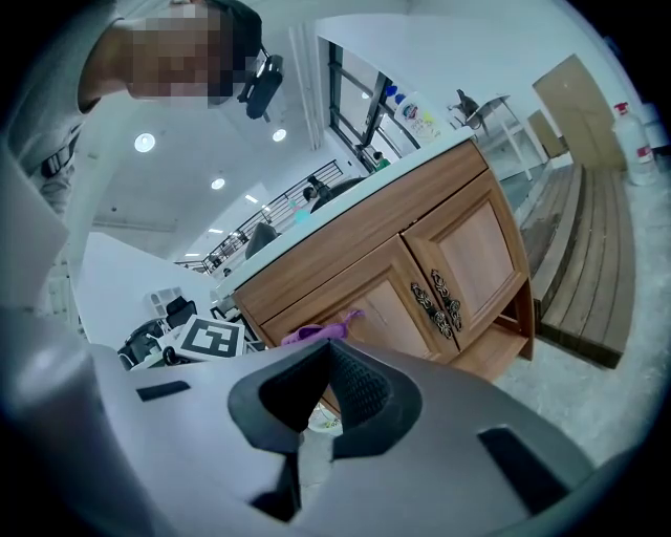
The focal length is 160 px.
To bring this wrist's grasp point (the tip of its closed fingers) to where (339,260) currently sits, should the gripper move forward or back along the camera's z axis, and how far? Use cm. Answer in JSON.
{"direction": "forward", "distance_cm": 12.9}

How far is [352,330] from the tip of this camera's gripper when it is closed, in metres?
0.162

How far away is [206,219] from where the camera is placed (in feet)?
16.143

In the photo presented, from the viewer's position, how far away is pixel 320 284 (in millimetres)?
239

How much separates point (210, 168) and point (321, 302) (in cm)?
583.9

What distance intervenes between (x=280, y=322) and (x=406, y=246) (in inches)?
9.25

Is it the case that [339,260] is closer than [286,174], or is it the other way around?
[339,260]

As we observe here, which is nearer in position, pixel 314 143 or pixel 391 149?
pixel 391 149

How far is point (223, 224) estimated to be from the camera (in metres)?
5.264

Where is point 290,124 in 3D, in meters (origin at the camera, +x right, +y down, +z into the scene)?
(-1.347, -4.507, 4.053)

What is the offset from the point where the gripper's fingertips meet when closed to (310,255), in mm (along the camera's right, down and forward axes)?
(-26, -66, 128)

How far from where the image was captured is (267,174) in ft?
17.209

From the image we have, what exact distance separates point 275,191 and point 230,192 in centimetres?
167.2

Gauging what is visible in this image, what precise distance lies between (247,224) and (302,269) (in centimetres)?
635.6

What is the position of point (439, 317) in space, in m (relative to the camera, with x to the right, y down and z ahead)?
(0.179, 0.090, 0.229)

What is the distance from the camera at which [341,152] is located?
4.868 m

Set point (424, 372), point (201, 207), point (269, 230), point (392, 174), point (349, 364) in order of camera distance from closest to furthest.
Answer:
point (424, 372), point (349, 364), point (392, 174), point (269, 230), point (201, 207)

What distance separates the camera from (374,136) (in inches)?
134.31

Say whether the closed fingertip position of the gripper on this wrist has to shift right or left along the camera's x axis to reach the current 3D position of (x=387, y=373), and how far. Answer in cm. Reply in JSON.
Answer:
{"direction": "right", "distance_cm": 3.2}

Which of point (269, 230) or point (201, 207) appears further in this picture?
point (201, 207)

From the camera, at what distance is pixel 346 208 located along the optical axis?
0.752 ft

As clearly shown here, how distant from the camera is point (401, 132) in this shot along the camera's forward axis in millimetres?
2669

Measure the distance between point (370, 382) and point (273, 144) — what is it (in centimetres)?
628.9

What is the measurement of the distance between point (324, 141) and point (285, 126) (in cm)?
162.5

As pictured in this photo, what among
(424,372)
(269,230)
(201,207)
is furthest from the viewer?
(201,207)

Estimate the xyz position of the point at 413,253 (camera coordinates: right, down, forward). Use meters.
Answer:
(0.128, -0.017, 0.234)

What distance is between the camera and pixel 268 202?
18.359 feet
